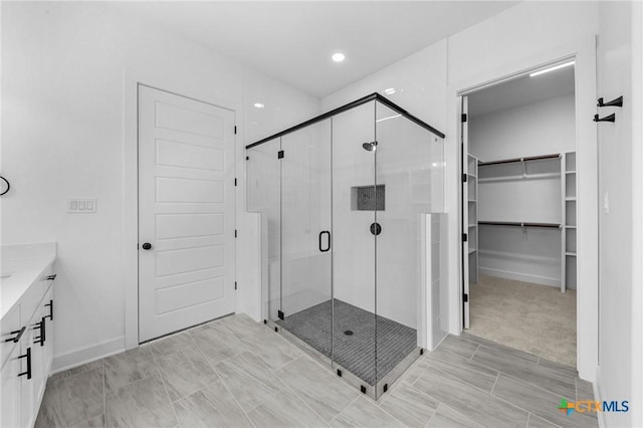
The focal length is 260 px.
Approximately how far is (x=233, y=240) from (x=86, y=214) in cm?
131

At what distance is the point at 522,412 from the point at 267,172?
283 centimetres

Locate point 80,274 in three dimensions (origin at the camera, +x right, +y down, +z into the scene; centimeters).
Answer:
(-197, 50, 211)

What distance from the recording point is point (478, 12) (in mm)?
2307

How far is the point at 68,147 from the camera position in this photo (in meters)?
2.06

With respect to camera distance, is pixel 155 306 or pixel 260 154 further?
pixel 260 154

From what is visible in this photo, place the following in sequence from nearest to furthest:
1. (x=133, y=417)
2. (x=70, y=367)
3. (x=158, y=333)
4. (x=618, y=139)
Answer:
1. (x=618, y=139)
2. (x=133, y=417)
3. (x=70, y=367)
4. (x=158, y=333)

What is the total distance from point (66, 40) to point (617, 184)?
12.1ft

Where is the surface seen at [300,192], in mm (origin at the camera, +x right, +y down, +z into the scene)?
(-212, -222, 2654)

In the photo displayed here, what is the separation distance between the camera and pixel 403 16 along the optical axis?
237 centimetres

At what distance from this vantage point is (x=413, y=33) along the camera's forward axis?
260 cm

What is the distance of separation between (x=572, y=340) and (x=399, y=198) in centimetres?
219

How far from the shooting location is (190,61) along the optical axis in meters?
2.71

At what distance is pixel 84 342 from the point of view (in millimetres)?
2133

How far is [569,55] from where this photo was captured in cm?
199

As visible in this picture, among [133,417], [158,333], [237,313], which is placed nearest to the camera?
[133,417]

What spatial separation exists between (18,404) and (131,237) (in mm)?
1408

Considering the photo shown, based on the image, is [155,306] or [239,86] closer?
[155,306]

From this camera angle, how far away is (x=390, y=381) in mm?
1886

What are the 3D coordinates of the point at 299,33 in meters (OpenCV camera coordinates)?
(-0.22, -1.82, 2.61)

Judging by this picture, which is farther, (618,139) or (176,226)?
(176,226)

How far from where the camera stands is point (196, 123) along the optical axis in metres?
2.73

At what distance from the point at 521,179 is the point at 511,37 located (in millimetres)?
2998
